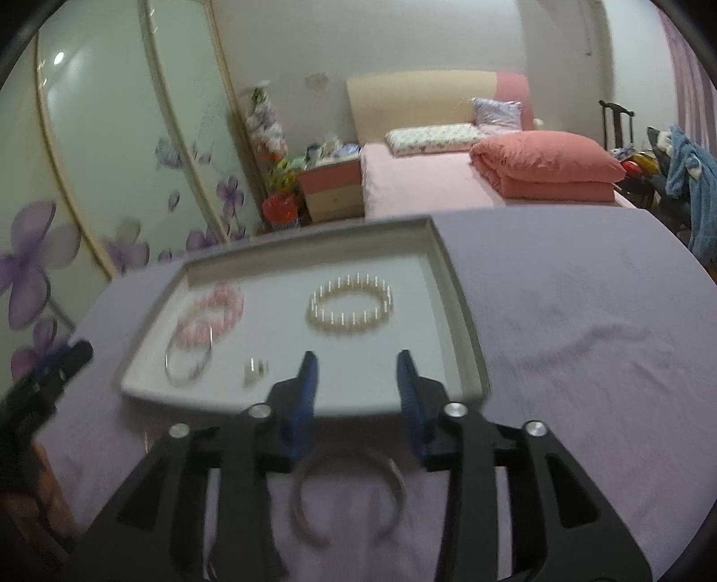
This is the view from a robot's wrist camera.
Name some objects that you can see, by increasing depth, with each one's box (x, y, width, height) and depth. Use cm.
silver bangle: [289, 445, 117, 103], 15.1 cm
silver bangle: [164, 325, 49, 62], 21.7 cm
pearl bracelet: [307, 274, 86, 58], 24.0 cm
pink bead bracelet: [175, 282, 69, 66], 25.6 cm
white tray: [119, 218, 369, 197], 30.7 cm
pink folded quilt: [471, 131, 154, 70], 83.0 cm
white floral pillow: [386, 123, 100, 34], 145.6 cm
bed: [347, 70, 208, 148], 167.3 cm
red trash bin: [262, 191, 37, 40], 185.9 cm
nightstand: [298, 156, 66, 67], 187.0 cm

